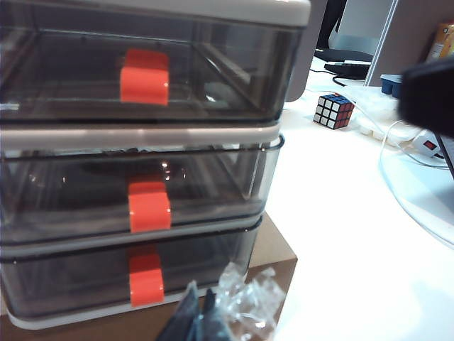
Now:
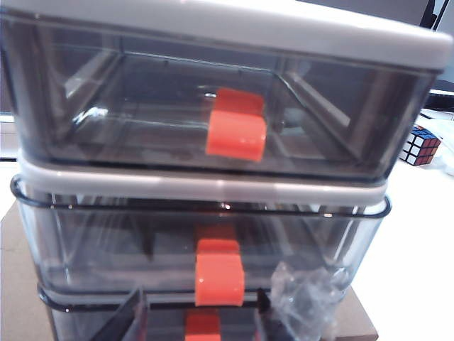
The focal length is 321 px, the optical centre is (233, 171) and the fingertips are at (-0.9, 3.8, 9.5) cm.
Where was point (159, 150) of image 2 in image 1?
[81, 106]
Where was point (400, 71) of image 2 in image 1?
[277, 29]
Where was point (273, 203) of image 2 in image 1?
[190, 147]
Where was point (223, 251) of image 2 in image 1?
[151, 191]
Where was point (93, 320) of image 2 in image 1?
[43, 269]
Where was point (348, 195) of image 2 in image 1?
[251, 134]
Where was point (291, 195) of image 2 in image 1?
[203, 137]
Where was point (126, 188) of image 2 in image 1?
[54, 141]
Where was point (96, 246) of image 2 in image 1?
[36, 207]
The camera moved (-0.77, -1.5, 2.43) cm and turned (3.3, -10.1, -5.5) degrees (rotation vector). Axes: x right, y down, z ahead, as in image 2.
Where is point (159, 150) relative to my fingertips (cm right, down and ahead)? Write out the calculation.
Match in image 1: (81, 106)
Lens distortion: small
Without the rotation = (81, 106) rotated by (-3.3, 10.1, 5.5) degrees = (152, 118)
Disparity in y = 118 − 150 = -32 px
Pixels from centre = 118 − 171 = -53 px
Depth = (focal length × move down − pixels from centre × move ahead) / disparity = (321 × (-1.5) − (-53) × 2.43) / (-32) = (-481.5 − (-128.79)) / (-32) = -352.71 / (-32) = 11.0 cm
Right of the camera = (x − centre x) × depth / focal length = (159 − 233) × 11.0 / 321 = -2.5 cm
Down from the camera = (y − centre y) × depth / focal length = (150 − 171) × 11.0 / 321 = -0.7 cm
Offset = (right, down, depth) − fingertips = (-2.5, -0.7, 11.0) − (-0.9, 3.8, 9.5) = (-1.6, -4.5, 1.5) cm
Is that point where the fingertips would close? no
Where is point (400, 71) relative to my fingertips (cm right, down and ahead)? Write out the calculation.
Match in image 1: (277, 29)
Lens distortion: small
Without the rotation = (277, 29) rotated by (-3.3, 10.1, 5.5) degrees = (348, 53)
Disparity in x = 348 − 400 = -52 px
Pixels from centre = 348 − 233 = 115 px
Depth = (focal length × move right − pixels from centre × move ahead) / disparity = (321 × (-0.77) − 115 × 2.43) / (-52) = (-247.17 − 279.45) / (-52) = -526.62 / (-52) = 10.1 cm
Right of the camera = (x − centre x) × depth / focal length = (400 − 233) × 10.1 / 321 = 5.3 cm
Down from the camera = (y − centre y) × depth / focal length = (71 − 171) × 10.1 / 321 = -3.1 cm
Offset = (right, down, depth) − fingertips = (5.3, -3.1, 10.1) − (-0.9, 3.8, 9.5) = (6.2, -6.9, 0.6) cm
Is that point where the fingertips would close? no
